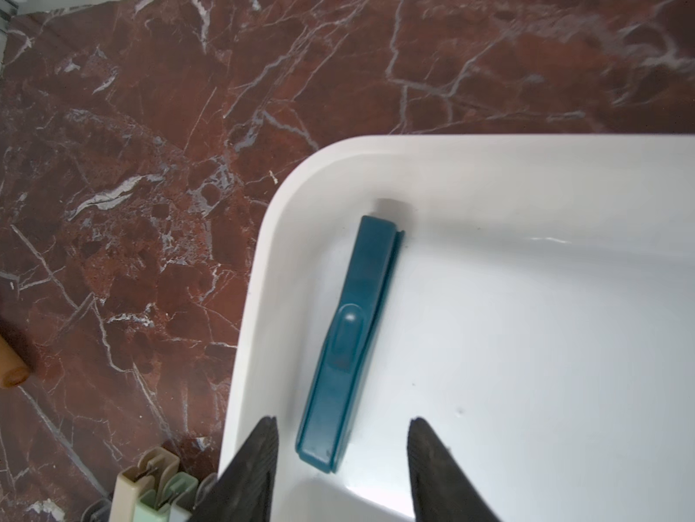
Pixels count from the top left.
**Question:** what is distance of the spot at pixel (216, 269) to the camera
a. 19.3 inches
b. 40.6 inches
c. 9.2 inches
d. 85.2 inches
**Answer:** c.

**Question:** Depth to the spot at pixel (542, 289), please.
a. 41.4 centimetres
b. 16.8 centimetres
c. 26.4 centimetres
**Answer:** b.

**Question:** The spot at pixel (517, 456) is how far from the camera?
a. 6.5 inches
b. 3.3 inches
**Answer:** a.

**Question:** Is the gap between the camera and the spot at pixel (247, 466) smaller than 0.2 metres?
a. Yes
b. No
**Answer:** a.

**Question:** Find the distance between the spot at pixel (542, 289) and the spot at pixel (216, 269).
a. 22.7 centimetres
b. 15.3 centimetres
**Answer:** a.

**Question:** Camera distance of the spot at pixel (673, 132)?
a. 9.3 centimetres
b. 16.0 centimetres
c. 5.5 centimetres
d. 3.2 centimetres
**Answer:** b.

